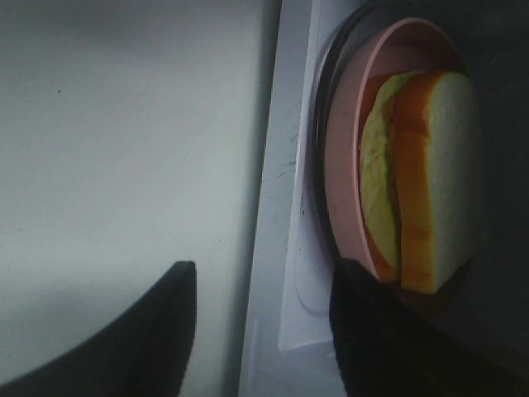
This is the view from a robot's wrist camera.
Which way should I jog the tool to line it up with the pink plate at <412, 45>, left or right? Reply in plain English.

right

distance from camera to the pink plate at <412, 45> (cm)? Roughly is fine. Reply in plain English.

I'd say 30 centimetres.

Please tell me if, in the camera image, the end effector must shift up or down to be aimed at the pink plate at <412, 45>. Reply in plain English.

The gripper should go up.

